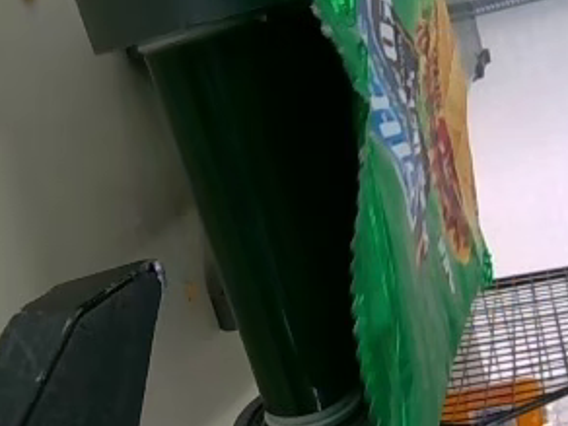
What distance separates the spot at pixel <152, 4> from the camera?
~6.0 in.

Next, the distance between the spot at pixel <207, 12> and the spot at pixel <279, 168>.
~1.4 in.

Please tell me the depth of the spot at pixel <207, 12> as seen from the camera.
~6.1 in.

